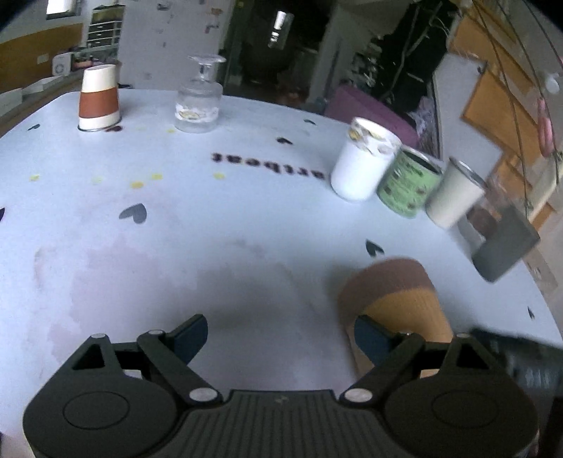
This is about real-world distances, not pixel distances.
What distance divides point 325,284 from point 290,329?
2.18 inches

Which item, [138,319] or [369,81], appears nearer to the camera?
[138,319]

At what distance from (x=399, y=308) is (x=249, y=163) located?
25.5cm

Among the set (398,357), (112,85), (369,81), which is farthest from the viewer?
(369,81)

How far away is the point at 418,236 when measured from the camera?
0.31 metres

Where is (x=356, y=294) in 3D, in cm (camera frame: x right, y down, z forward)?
(4.9, 2.4, 16.4)

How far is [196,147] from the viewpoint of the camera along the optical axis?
1.031 ft

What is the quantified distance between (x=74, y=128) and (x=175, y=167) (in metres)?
0.24

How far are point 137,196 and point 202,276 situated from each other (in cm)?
11.6

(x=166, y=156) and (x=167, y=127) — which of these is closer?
(x=166, y=156)

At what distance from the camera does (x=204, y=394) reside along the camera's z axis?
0.198 ft

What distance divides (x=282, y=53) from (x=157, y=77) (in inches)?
83.36

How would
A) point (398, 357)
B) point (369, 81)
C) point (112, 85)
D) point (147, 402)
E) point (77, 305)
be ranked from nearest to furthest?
1. point (147, 402)
2. point (398, 357)
3. point (77, 305)
4. point (112, 85)
5. point (369, 81)

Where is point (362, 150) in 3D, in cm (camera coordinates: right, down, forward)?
(9.0, -11.5, 25.9)

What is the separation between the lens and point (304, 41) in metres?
2.80

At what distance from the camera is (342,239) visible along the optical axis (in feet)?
0.86

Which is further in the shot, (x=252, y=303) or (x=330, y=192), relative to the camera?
(x=330, y=192)

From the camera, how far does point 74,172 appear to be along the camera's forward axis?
8.84 inches

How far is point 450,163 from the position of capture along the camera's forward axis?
0.31m

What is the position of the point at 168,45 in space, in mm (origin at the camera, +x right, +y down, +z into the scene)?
(-1057, -1999, 1723)

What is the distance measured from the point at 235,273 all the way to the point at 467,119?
842mm

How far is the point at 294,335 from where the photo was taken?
0.577 feet

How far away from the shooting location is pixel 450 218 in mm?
339
